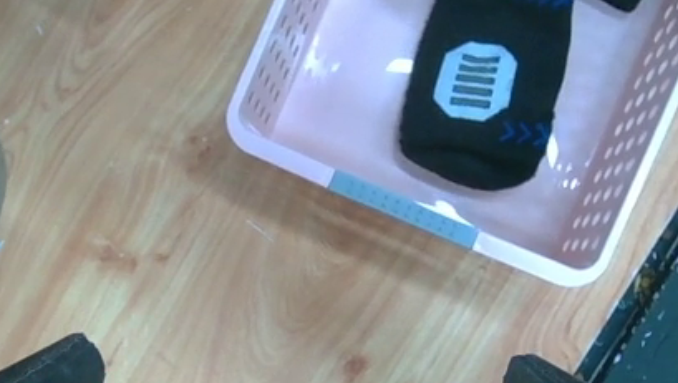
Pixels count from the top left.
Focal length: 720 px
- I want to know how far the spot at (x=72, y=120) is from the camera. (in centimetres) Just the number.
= 46.9
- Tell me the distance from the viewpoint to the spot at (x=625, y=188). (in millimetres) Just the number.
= 374
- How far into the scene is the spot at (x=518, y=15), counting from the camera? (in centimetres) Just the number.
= 44.1
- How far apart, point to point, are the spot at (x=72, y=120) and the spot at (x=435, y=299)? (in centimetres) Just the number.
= 26.2
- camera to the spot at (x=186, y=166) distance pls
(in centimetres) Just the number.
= 46.2
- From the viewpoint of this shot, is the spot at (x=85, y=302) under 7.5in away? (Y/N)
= N
